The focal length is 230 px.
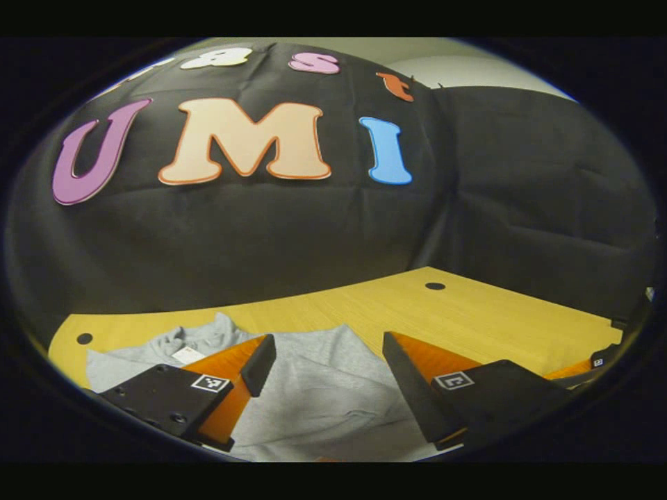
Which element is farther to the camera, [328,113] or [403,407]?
[328,113]

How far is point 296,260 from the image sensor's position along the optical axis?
0.474 m

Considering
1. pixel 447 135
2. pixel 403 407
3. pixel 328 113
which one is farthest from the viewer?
pixel 447 135

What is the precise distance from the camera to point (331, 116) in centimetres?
43.8

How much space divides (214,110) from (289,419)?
1.799 ft

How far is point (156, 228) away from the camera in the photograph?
0.980 ft

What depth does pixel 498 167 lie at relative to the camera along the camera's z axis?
1.846 ft

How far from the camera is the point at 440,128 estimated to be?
60.8 centimetres

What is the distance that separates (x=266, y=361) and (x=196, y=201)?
340mm

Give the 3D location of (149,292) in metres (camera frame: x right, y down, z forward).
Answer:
(-0.354, 0.090, 0.313)

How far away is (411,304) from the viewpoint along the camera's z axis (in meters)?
0.460

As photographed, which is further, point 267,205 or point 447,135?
point 447,135

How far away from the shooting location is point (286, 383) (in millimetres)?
232

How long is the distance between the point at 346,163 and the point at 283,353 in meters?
0.457

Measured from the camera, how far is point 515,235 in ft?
1.891

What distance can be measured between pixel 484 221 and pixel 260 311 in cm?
76.8

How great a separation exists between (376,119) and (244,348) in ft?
2.089

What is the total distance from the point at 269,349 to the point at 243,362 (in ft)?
0.103

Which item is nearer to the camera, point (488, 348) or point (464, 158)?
point (488, 348)

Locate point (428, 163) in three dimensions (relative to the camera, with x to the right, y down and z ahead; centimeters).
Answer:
(29.3, -30.4, 59.5)

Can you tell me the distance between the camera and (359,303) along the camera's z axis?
466 millimetres

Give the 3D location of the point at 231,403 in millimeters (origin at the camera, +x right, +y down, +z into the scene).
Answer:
(-42, 72, 64)

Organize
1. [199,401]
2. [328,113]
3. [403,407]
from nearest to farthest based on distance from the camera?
1. [199,401]
2. [403,407]
3. [328,113]
